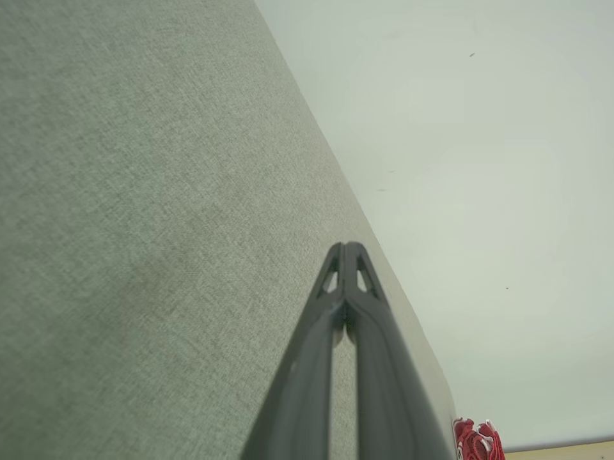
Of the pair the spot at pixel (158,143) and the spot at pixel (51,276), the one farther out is the spot at pixel (158,143).
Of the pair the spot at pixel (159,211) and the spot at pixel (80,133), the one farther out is the spot at pixel (159,211).
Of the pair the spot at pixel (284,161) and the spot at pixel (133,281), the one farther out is the spot at pixel (284,161).
